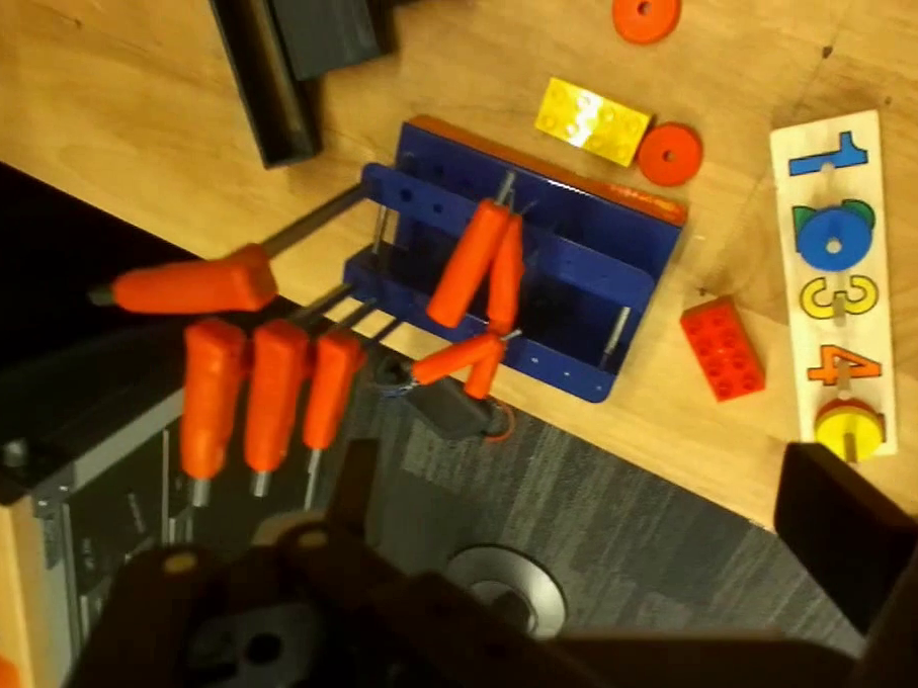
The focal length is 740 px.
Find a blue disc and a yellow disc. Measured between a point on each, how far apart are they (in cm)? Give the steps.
Blue disc: at (839, 226), depth ≈ 41.9 cm
Yellow disc: at (848, 428), depth ≈ 45.8 cm
Difference across the image ≈ 12.0 cm
Depth difference = 45.8 − 41.9 = 3.9 cm
Distance = √(difference across the image² + depth difference²) = √(12.0² + 3.9²) = 12.6 cm
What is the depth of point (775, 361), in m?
0.490
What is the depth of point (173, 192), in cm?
63.2
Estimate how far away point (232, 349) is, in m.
0.354
